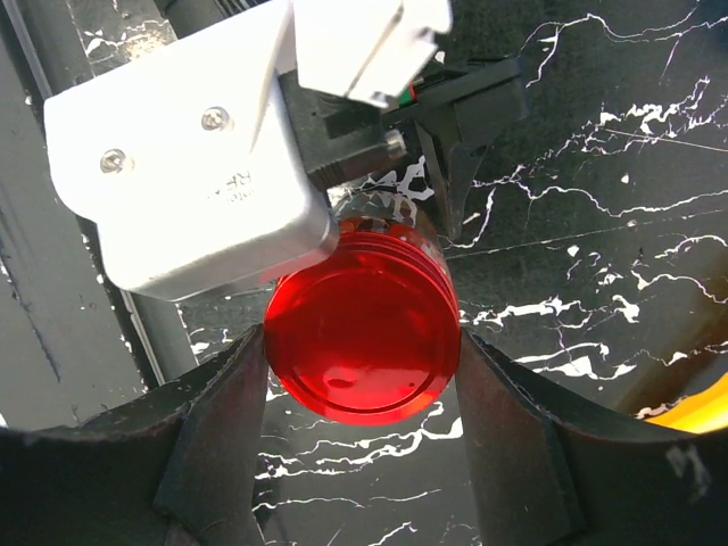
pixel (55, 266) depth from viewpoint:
29 cm
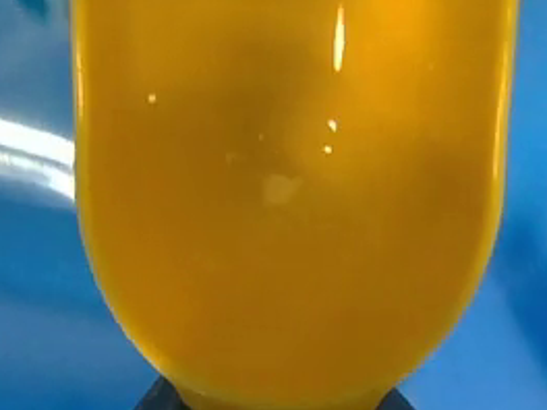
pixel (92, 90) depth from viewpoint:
11 cm
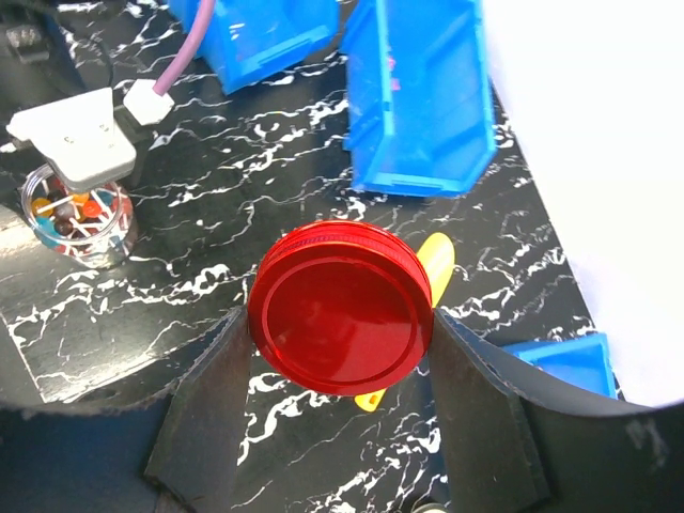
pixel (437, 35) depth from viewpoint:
57 cm
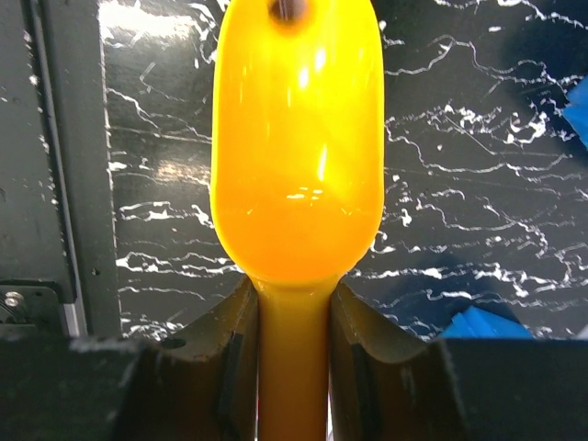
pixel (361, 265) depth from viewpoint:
41 cm
